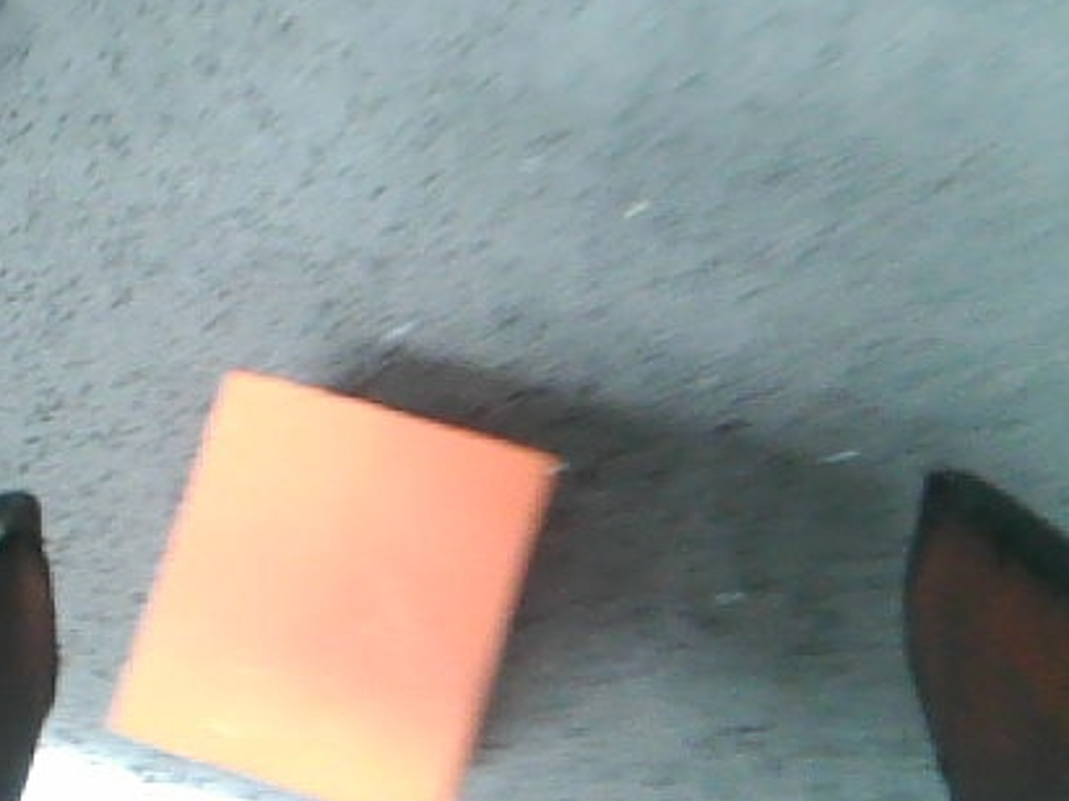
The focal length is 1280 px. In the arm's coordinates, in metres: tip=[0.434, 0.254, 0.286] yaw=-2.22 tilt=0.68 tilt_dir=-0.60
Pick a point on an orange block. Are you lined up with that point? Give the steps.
Orange block: pixel (316, 651)
Going straight down, the gripper lands at: (538, 620)
Error right in the picture ≈ -0.035 m
Error up in the picture ≈ -0.005 m
Picture right, in the arm's axes = (cos(yaw), sin(yaw)) = (cos(-2.22), sin(-2.22)) = (-0.605, -0.797)
Picture up, in the arm's axes = (-sin(yaw), cos(yaw)) = (0.797, -0.605)
Move = error right * picture right + error up * picture up = -0.035 * (-0.605, -0.797) + (-0.005) * (0.797, -0.605) = (0.017, 0.031) m
New position = tip + move = (0.434, 0.254) + (0.017, 0.031) = (0.451, 0.285) m
Length of the move = sqrt(0.017^2 + 0.031^2) = 0.035 m
Lined up (within 0.02 m)? 0.035 >= 0.02, so no
